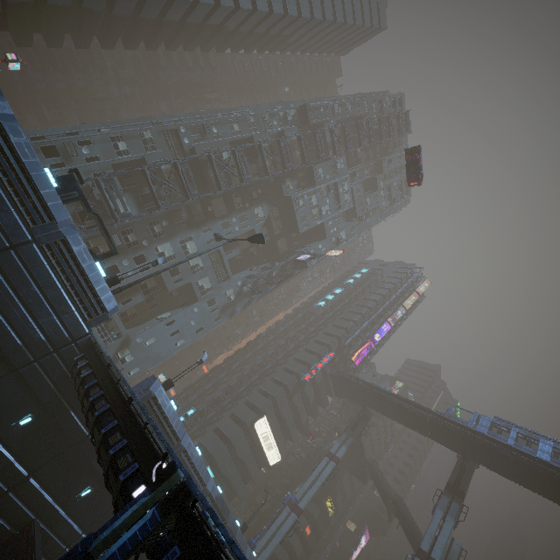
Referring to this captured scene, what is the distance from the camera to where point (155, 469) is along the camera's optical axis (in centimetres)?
832

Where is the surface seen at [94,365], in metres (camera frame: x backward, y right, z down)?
(-14.98, -9.90, 4.57)

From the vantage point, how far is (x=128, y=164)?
31.1m

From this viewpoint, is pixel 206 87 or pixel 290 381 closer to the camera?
pixel 290 381

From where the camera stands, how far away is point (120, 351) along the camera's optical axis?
31656 millimetres

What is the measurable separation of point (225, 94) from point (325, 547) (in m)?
107

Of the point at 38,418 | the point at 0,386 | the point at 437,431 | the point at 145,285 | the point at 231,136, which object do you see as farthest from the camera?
the point at 437,431

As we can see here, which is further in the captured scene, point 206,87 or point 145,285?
point 206,87

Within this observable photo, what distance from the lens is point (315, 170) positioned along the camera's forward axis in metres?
44.1

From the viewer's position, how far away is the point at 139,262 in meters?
31.9

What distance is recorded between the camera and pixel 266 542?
121ft

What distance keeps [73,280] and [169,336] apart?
19988mm

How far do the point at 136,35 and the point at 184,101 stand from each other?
96.7 feet

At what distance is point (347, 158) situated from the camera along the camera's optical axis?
5497 cm

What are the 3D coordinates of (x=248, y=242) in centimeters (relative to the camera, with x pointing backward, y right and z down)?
(-4328, -494, -575)

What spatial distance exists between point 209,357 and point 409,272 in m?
55.2

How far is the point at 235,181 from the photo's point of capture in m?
37.1

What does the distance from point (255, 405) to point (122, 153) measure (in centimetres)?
3897

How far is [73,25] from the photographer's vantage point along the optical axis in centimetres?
3241

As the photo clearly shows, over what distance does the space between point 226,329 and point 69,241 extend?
178ft

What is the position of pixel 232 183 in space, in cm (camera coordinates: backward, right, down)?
(-3625, -617, -1252)

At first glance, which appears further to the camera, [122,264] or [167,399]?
[122,264]

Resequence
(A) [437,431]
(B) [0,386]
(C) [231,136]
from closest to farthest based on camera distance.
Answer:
(B) [0,386]
(C) [231,136]
(A) [437,431]
